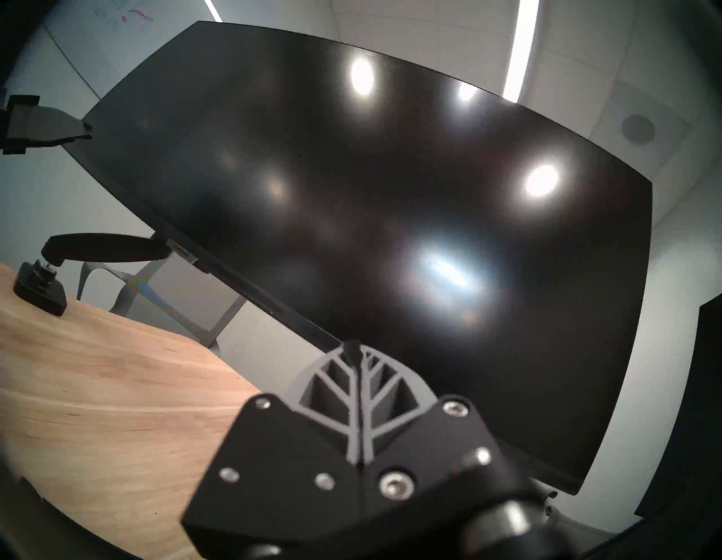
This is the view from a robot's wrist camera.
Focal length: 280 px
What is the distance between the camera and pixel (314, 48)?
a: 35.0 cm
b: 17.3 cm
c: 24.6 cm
a
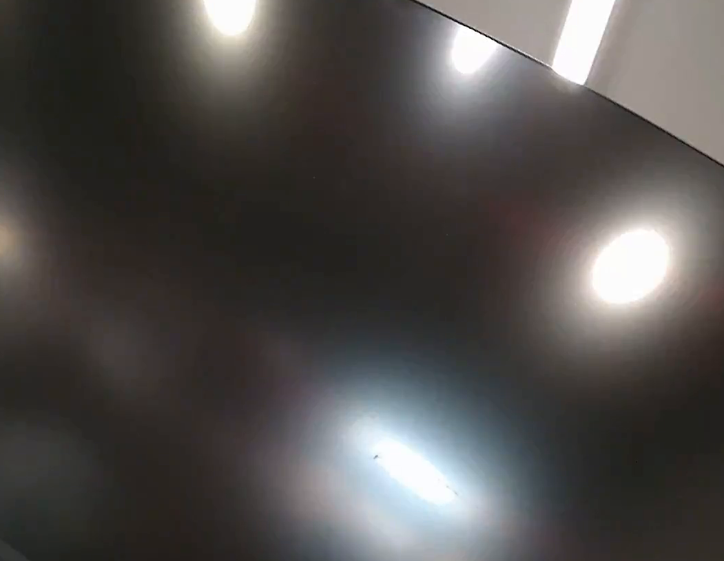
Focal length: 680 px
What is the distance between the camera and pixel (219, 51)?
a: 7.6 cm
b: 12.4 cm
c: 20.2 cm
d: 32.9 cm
d
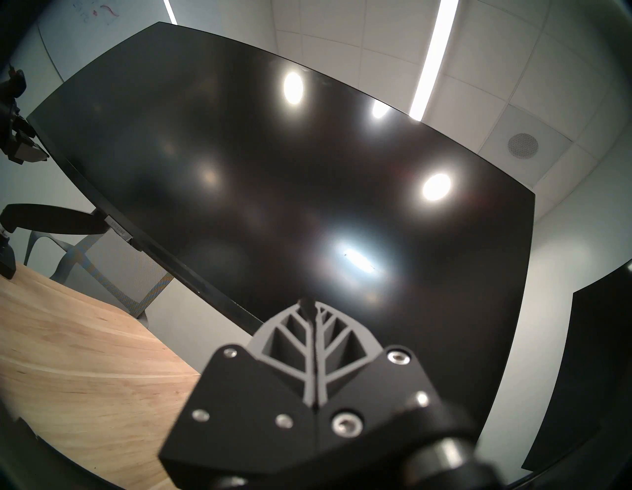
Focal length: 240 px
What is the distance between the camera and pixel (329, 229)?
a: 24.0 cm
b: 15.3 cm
a
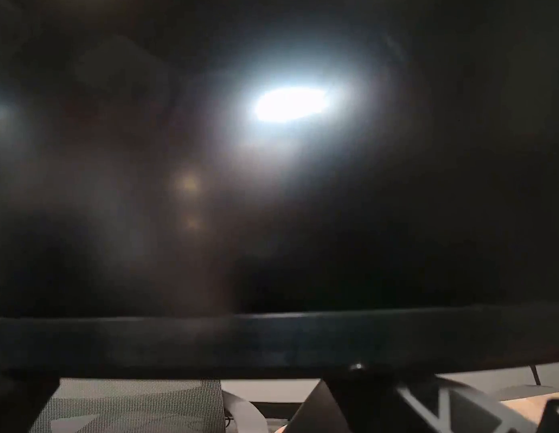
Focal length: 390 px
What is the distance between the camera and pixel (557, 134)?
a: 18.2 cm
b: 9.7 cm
b
